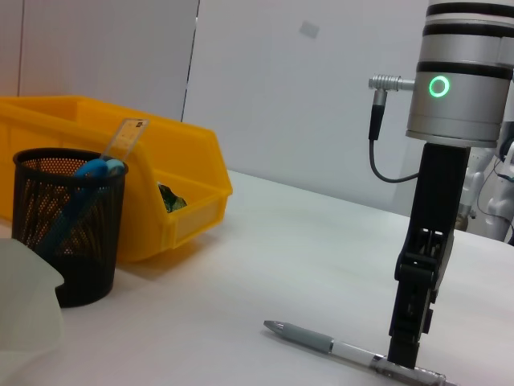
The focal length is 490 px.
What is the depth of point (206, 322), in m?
0.39
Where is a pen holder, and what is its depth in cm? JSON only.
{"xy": [67, 215], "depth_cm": 35.9}
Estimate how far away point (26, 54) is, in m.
0.51
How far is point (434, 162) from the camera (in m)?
0.29
